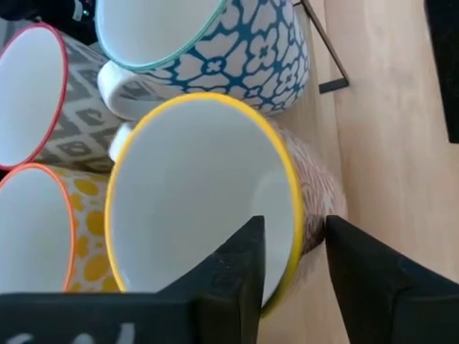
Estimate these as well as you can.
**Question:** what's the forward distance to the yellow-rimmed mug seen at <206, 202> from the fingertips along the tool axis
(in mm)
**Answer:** 39 mm

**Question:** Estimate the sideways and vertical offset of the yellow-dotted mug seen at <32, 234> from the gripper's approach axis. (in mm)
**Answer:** 142 mm left, 36 mm down

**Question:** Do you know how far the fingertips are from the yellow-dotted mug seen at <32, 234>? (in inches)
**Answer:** 6.1 in

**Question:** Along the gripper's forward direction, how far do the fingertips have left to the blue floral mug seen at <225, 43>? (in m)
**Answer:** 0.043 m

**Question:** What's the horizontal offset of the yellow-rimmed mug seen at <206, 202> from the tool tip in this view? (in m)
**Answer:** 0.041 m left

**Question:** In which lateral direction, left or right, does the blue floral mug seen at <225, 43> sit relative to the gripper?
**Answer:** left

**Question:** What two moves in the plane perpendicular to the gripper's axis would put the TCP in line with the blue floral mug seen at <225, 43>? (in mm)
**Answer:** 29 mm left, 61 mm up

